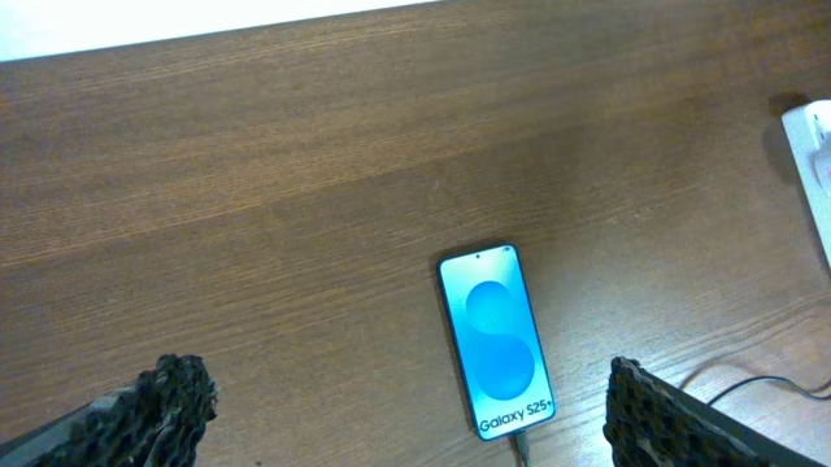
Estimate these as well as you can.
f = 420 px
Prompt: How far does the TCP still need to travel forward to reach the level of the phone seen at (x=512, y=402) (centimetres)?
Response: 18.9

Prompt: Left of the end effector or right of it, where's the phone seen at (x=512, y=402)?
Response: right

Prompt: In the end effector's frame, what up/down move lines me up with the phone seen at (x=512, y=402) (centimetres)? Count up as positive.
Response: -21.6

